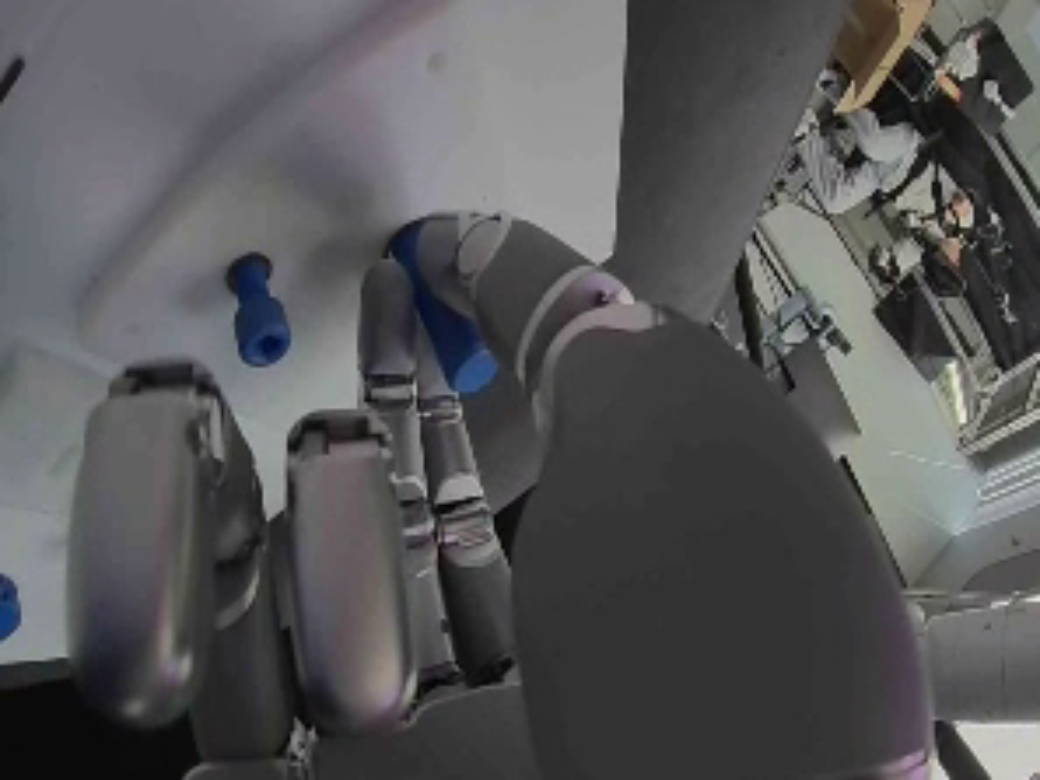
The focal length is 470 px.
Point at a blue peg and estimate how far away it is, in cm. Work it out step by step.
Pixel: (253, 306)
Opposite edges: (248, 253), (267, 367)
Apparent span = sqrt((267 - 248)^2 + (367 - 253)^2) = 116 px
True span ≈ 2.4 cm
Distance = focal length * true span / apparent span = 470 * 2.4 / 116 = 9.7 cm
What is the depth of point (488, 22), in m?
0.10
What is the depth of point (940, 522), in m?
2.84
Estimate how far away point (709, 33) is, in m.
0.15
